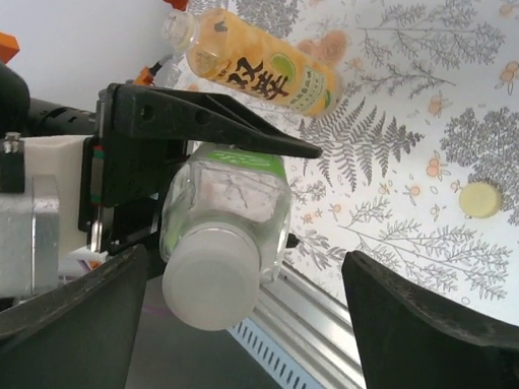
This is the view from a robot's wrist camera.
**Question:** Would a depth camera at this viewpoint give the yellowish cap at 479,198 a greater depth reading than the white-capped green-label bottle at 228,200?
**Answer:** yes

**Question:** Which way would a fan aimed from the white-capped green-label bottle at 228,200 at the yellowish cap at 479,198 push the air, left or right as seen by the camera?
**Answer:** right

**Question:** If this photo were printed on thin paper and held up to a light, would the yellowish cap at 479,198 look to the right or left of the white cap at 212,278 when seen from the front?
**Answer:** right

**Question:** If you set aside whichever of the yellowish cap at 479,198 and the white cap at 212,278 is farther from the camera, is the yellowish cap at 479,198 what remains?
**Answer:** no

